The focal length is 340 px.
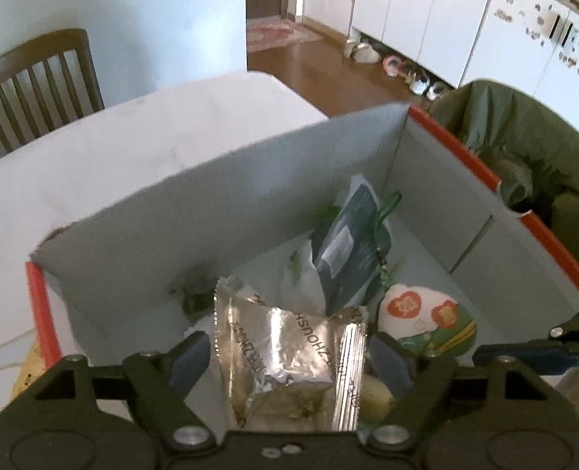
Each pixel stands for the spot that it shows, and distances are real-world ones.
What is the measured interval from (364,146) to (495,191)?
103mm

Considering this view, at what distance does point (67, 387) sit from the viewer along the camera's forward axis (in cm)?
7.5

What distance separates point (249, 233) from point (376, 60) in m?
2.084

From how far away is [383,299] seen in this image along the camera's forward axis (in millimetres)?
214

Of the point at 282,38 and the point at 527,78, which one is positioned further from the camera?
the point at 282,38

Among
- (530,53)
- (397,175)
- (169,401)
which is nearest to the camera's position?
(169,401)

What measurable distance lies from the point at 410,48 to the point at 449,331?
188.5 centimetres

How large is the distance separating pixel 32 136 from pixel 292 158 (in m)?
0.934

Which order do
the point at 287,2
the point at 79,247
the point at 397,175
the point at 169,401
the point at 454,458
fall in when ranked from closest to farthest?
the point at 454,458, the point at 169,401, the point at 79,247, the point at 397,175, the point at 287,2

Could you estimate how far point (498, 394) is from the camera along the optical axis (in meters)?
0.064

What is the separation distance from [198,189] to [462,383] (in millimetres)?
173

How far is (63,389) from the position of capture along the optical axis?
7.3 cm

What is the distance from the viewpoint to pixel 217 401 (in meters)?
0.205

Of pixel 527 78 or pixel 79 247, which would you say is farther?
pixel 527 78

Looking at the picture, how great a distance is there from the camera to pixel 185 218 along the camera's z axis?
20.7cm

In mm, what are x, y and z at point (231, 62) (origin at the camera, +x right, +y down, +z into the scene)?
(-206, -610, 1071)

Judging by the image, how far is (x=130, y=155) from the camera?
1.218 ft

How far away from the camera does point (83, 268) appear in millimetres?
182

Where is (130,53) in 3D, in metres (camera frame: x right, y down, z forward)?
(-0.502, -0.578, 0.867)

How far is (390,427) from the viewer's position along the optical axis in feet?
0.195

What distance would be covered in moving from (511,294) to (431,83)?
179.8 cm

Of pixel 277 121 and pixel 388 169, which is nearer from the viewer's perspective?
pixel 388 169

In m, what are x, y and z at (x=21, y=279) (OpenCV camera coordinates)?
(-0.276, 0.040, 0.264)
